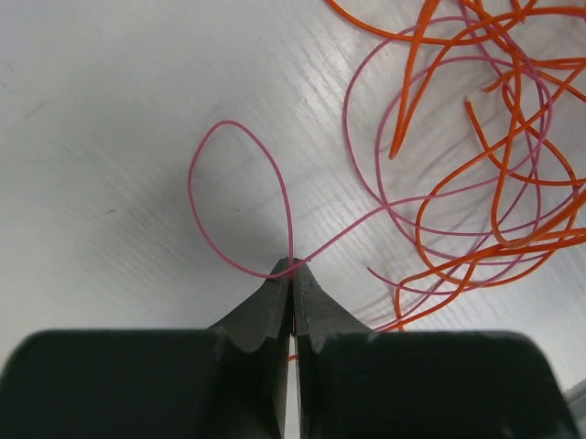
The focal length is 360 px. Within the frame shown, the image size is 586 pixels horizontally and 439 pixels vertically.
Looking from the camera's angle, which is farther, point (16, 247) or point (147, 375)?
point (16, 247)

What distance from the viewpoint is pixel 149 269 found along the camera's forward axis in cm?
15.4

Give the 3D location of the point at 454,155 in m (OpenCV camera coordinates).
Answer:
(0.069, -0.030, 0.144)

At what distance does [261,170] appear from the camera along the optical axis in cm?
14.3

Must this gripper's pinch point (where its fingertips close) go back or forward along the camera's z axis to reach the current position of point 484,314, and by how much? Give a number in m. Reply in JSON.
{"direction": "forward", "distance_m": 0.021}

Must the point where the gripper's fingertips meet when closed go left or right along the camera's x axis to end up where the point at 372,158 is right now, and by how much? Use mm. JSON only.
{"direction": "right", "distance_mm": 37}

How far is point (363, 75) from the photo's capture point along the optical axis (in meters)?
0.134

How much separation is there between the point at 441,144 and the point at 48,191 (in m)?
0.157

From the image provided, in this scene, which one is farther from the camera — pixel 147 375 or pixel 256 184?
pixel 256 184

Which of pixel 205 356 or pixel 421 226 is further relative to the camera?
pixel 421 226

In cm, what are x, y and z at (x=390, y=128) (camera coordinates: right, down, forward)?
(4.1, -3.9, 14.0)

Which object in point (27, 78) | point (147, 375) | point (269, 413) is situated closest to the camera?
point (147, 375)

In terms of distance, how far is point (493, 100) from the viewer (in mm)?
138

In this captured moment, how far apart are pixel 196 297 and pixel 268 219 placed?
0.158 feet

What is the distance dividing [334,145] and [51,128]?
107mm

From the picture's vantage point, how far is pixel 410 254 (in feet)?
0.517

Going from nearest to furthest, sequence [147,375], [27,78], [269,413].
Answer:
[147,375] → [269,413] → [27,78]

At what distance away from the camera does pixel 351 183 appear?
0.147 m

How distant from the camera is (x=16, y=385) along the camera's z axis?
0.100 ft

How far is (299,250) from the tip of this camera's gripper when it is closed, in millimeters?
12

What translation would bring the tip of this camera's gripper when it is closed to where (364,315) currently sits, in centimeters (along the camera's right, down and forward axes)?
(3.9, 2.4, 1.7)

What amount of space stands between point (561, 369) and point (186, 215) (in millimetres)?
207

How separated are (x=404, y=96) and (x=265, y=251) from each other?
0.083 m

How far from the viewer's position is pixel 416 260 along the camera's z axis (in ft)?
0.521

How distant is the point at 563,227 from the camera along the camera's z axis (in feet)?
0.510

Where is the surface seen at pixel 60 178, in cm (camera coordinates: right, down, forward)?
(-8.7, -1.9, 14.1)
